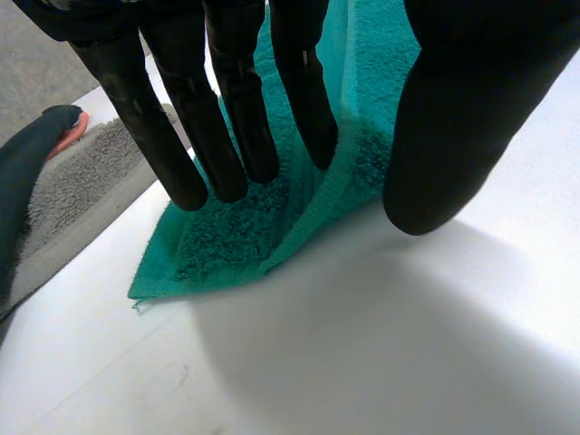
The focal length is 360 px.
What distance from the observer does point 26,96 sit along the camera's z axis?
0.537 meters

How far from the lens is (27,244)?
7.76 inches

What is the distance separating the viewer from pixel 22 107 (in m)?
0.541

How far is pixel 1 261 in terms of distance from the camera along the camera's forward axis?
185mm

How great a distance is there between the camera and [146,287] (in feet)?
0.472

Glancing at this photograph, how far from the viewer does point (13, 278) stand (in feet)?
0.596

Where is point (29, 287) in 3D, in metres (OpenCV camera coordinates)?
(-0.130, 0.033, 0.175)

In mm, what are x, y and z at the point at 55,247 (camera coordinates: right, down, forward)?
(-126, 15, 189)

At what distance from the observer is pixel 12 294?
17.4cm

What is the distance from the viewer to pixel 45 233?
0.199 m

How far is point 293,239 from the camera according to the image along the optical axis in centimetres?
13.1

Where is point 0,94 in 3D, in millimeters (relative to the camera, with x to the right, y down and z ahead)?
(-428, -186, 520)
